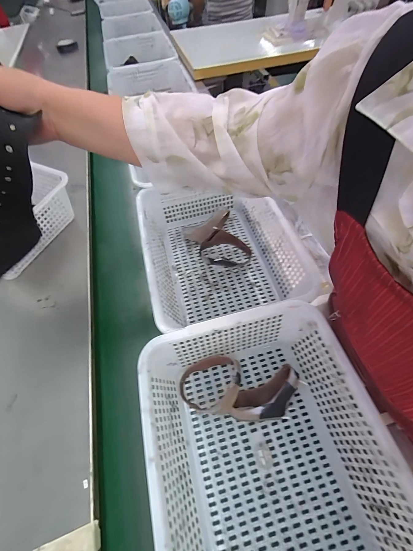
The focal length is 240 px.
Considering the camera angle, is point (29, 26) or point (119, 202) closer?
point (119, 202)

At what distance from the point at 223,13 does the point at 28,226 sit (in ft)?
7.552

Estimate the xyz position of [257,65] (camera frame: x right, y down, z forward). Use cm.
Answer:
(22.5, -92.7, 105.4)

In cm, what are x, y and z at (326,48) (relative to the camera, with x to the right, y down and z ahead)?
(9.3, -17.7, 18.6)

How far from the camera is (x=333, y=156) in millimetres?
207

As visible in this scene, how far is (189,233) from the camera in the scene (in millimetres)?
589

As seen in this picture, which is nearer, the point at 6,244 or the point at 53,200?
the point at 6,244

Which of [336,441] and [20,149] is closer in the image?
[20,149]

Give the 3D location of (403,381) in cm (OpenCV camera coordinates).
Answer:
(19.4, 10.4, 23.6)

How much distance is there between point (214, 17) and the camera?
171.1 cm

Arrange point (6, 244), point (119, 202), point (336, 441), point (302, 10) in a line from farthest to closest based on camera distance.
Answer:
point (302, 10) > point (119, 202) > point (336, 441) > point (6, 244)

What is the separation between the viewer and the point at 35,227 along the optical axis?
1.161 feet

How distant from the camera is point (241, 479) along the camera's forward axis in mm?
366

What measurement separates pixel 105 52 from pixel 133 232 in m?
0.960

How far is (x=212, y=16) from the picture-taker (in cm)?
170.0

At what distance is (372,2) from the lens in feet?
3.641

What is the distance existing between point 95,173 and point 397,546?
34.32 inches

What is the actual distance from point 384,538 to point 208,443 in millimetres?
248

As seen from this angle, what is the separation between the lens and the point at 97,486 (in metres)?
0.358

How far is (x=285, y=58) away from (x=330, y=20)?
1.391ft

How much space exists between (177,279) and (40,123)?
36.2 cm

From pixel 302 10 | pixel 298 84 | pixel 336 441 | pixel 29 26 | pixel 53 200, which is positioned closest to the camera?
pixel 298 84

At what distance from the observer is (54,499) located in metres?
0.350
